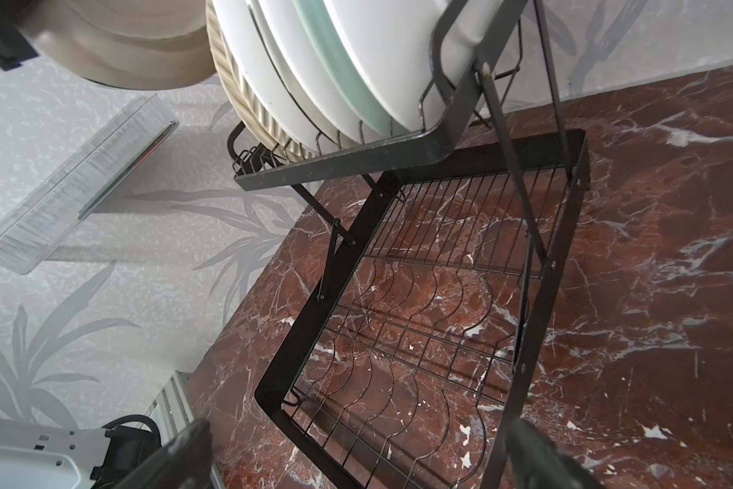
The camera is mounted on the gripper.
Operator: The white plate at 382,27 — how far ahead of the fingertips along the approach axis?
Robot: 102 millimetres
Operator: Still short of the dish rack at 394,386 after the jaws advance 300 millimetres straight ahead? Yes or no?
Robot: no
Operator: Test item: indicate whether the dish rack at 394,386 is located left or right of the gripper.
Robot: right
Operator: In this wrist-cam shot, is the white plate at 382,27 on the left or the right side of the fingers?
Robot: right
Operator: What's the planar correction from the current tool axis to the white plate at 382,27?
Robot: 10 millimetres to the right; 117 millimetres up
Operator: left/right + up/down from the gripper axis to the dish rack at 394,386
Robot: 44 millimetres to the right; 200 millimetres down
